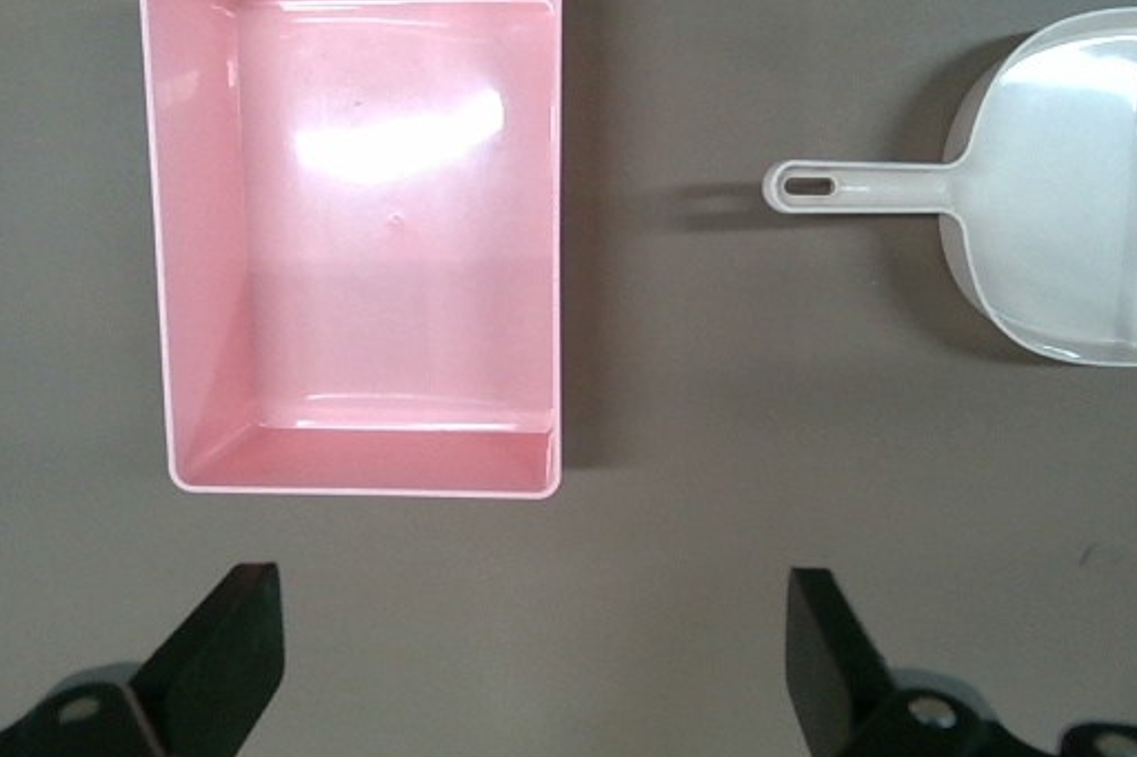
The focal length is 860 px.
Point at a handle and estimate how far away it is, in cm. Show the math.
Pixel: (796, 185)
Opposite edges: (762, 186), (949, 186)
Apparent size = 949 - 762 = 187 px
Actual size ≈ 12.2 cm
Distance = focal length · actual size / apparent size = 860 · 12.2 / 187 = 56.1 cm
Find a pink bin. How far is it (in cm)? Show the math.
Pixel: (356, 101)
Opposite edges: (156, 219), (558, 219)
Apparent size = 558 - 156 = 402 px
Actual size ≈ 25.2 cm
Distance = focal length · actual size / apparent size = 860 · 25.2 / 402 = 53.9 cm
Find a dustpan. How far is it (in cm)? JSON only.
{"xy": [1049, 185], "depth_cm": 57.6}
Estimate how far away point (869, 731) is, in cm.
10.3
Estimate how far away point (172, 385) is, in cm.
52.4
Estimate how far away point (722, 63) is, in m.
0.58
